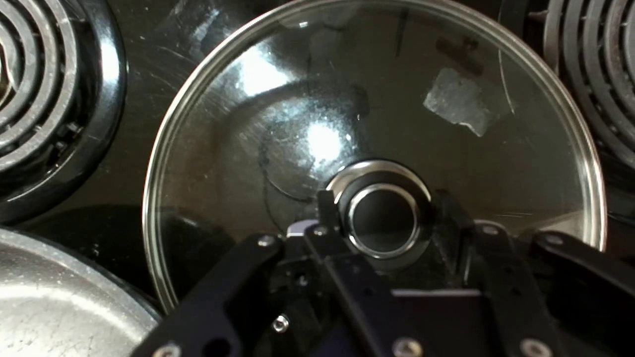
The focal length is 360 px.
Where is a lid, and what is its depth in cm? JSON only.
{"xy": [391, 86], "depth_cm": 22.1}
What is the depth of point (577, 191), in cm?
20.9
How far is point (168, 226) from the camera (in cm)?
21.7
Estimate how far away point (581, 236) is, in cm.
20.5
